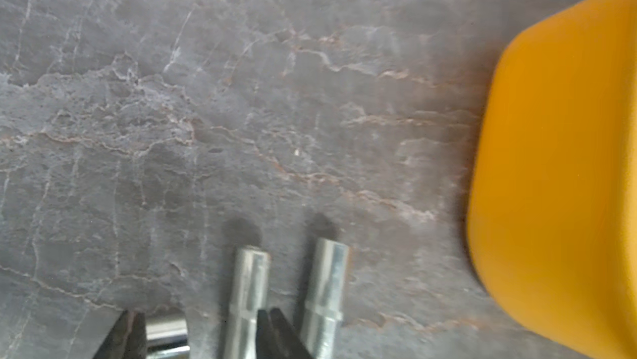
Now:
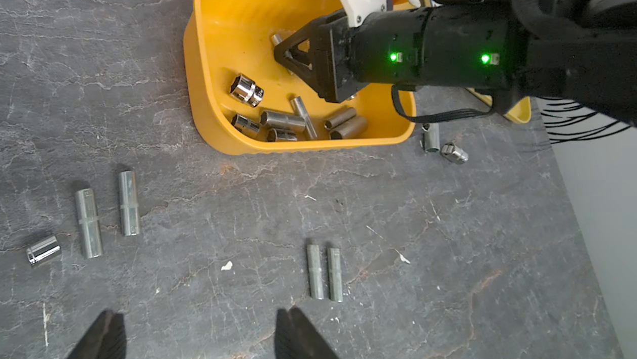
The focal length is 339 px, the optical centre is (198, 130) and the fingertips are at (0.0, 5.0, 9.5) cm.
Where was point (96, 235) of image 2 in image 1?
[253, 349]
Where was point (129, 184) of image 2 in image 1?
[336, 271]
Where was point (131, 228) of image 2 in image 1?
out of view
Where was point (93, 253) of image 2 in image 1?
out of view
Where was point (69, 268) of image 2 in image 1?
out of view
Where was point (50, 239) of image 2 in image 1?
[176, 327]
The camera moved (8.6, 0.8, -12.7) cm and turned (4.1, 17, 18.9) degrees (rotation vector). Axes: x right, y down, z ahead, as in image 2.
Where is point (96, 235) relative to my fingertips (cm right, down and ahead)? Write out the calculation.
Match in image 1: (253, 349)
Lens distortion: small
With the camera's turn undone = (253, 349) rotated by (-4.1, -17, -18.9) degrees = (227, 362)
Shift in x = 227 - 96 = 131 px
Pixels from centre = 227 - 198 = 29 px
Depth = (focal length * move right - pixels from centre * move ahead) / shift = (339 * 8.6 - 29 * (-12.7)) / 131 = (2915.4 - (-368.3)) / 131 = 3283.7 / 131 = 25.1 cm
Right of the camera ~ -7.6 cm
Down from the camera ~ 7.2 cm
From the fingertips = (right, down, depth) - fingertips = (-7.6, 7.2, 25.1) - (0.0, 5.0, 9.5) = (-7.6, 2.2, 15.6) cm
Is that point where the fingertips would close? no
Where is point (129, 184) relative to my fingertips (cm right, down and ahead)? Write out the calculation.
Match in image 1: (336, 271)
Lens distortion: small
With the camera's turn undone = (336, 271) rotated by (-4.1, -17, -18.9) degrees = (271, 252)
Shift in x = 271 - 129 = 142 px
Pixels from centre = 271 - 198 = 73 px
Depth = (focal length * move right - pixels from centre * move ahead) / shift = (339 * 8.6 - 73 * (-12.7)) / 142 = (2915.4 - (-927.1)) / 142 = 3842.5 / 142 = 27.1 cm
Right of the camera ~ -5.5 cm
Down from the camera ~ 4.0 cm
From the fingertips = (right, down, depth) - fingertips = (-5.5, 4.0, 27.1) - (0.0, 5.0, 9.5) = (-5.5, -1.0, 17.6) cm
Is that point where the fingertips would close? no
